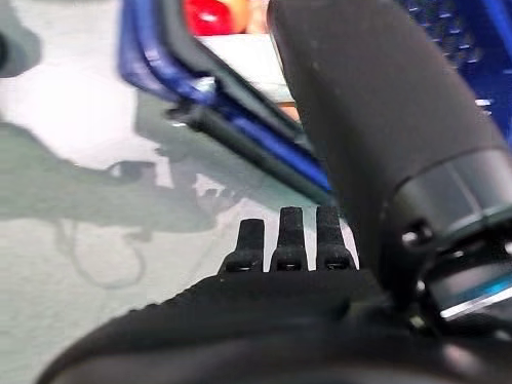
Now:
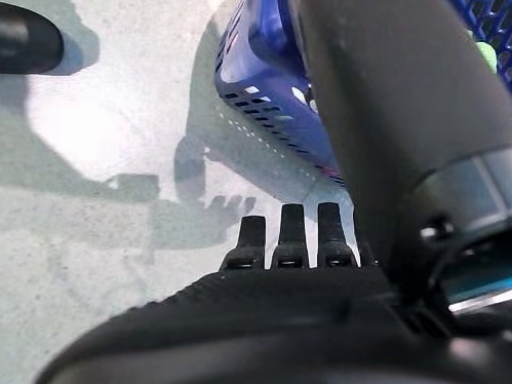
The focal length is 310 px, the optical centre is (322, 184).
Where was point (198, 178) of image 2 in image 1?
[150, 169]
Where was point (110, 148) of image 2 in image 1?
[60, 143]
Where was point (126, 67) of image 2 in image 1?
[71, 66]
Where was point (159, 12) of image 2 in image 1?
[101, 12]
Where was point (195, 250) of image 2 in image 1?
[151, 236]
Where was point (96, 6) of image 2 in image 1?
[39, 9]
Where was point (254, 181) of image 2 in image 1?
[208, 170]
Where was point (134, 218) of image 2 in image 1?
[89, 208]
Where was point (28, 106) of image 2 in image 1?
out of view
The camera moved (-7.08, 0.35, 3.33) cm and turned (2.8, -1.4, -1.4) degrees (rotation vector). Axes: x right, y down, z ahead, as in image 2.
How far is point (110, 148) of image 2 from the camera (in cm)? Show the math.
Match in image 1: (60, 143)
Lens distortion: small
Corrected for the turn = (60, 143) rotated by (-2.8, 1.4, 1.4) degrees = (75, 153)
Shift in x = 75 - 110 = -35 px
Pixels from centre = 75 - 322 = -247 px
Depth = (focal length × move right - pixels from centre × move ahead) / shift = (310 × (-7.08) - (-247) × 3.33) / (-35) = (-2194.8 - (-822.51)) / (-35) = -1372.29 / (-35) = 39.2 cm
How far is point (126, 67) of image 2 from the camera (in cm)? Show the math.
Match in image 1: (71, 66)
Lens distortion: small
Corrected for the turn = (71, 66) rotated by (-2.8, 1.4, 1.4) degrees = (90, 79)
Shift in x = 90 - 126 = -36 px
Pixels from centre = 90 - 322 = -232 px
Depth = (focal length × move right - pixels from centre × move ahead) / shift = (310 × (-7.08) - (-232) × 3.33) / (-36) = (-2194.8 - (-772.56)) / (-36) = -1422.24 / (-36) = 39.5 cm
